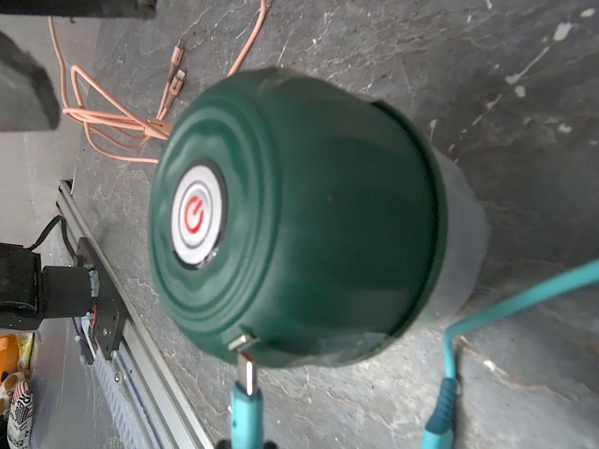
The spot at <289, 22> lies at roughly 24.8 cm from the camera.
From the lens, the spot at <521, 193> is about 15.0 cm away.
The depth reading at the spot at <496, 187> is 15.6 cm.
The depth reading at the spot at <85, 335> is 44.7 cm.
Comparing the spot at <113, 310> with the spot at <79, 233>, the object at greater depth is the spot at <79, 233>.
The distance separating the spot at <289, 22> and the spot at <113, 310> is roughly 33.6 cm.
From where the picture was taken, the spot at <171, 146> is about 10.6 cm away.
